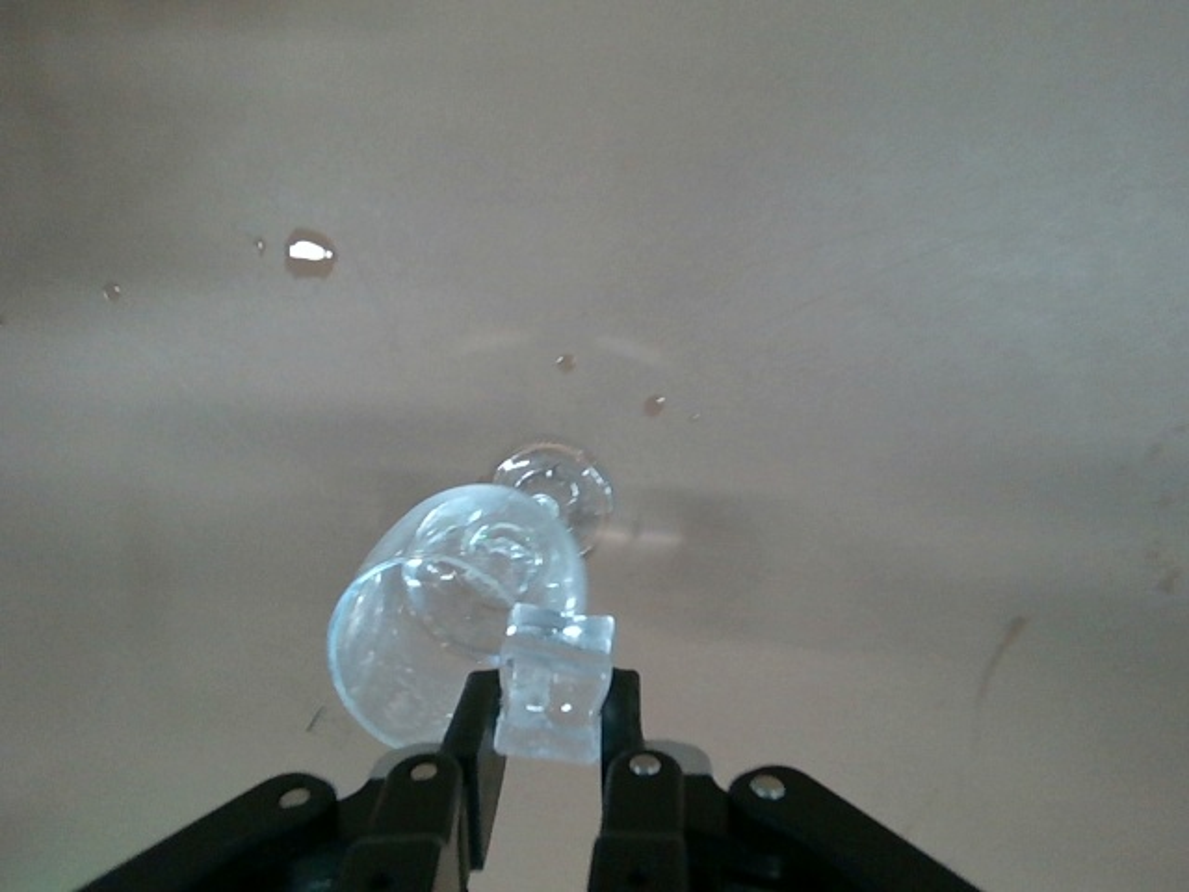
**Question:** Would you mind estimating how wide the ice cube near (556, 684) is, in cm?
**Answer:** I'd say 2.2 cm.

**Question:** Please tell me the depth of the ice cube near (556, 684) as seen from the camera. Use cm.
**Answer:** I'd say 14.4 cm.

